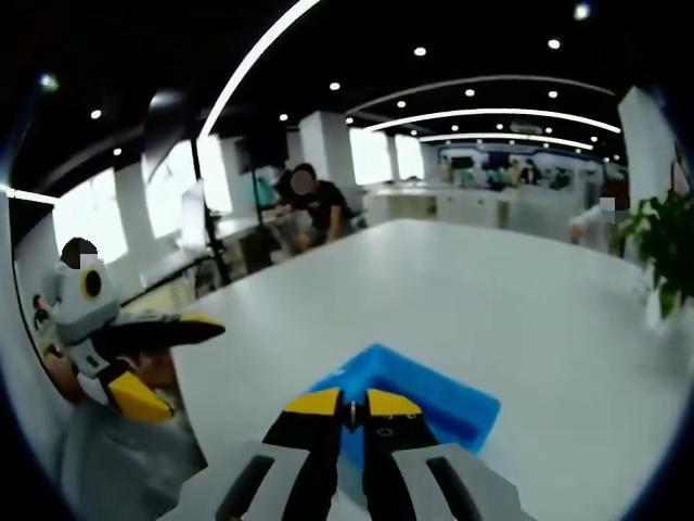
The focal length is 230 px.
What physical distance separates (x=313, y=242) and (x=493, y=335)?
1.877 m

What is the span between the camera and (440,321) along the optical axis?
0.373 metres

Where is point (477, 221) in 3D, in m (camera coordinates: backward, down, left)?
(-2.201, -0.602, -1.399)

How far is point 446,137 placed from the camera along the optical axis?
4.614 m

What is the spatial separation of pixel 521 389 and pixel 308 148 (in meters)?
4.132

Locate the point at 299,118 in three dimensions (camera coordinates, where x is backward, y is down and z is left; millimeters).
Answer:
(-3291, -2789, 896)

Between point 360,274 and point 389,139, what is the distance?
5.659 metres

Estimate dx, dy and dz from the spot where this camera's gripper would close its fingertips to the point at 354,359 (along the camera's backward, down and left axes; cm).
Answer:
(-12.9, 3.5, 0.0)

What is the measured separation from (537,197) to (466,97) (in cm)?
329.6

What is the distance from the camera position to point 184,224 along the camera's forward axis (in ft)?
2.437

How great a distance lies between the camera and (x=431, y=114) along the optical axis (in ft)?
12.101

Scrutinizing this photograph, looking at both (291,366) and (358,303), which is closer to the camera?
(291,366)

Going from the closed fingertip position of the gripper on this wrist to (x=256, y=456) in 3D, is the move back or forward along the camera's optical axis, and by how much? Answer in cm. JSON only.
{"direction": "back", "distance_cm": 8.0}

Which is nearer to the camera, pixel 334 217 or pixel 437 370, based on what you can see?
pixel 437 370

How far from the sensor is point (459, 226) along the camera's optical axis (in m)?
0.949

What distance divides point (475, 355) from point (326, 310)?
29.1 cm

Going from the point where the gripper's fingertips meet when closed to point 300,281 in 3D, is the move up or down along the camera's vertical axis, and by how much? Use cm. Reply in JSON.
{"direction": "up", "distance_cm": 4.8}

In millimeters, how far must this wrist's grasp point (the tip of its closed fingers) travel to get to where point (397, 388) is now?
157

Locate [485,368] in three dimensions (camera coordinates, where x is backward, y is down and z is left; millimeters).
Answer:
(-258, 126, -185)

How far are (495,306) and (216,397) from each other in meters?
0.507

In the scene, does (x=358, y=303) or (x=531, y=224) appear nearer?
(x=358, y=303)

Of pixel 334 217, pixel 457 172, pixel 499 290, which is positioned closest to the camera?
pixel 499 290

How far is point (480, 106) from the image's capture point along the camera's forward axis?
2.982 metres

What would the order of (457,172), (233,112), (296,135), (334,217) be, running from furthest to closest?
(457,172)
(296,135)
(233,112)
(334,217)

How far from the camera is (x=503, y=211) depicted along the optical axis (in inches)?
86.08

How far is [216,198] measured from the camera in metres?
3.313

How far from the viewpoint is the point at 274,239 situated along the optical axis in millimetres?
2151
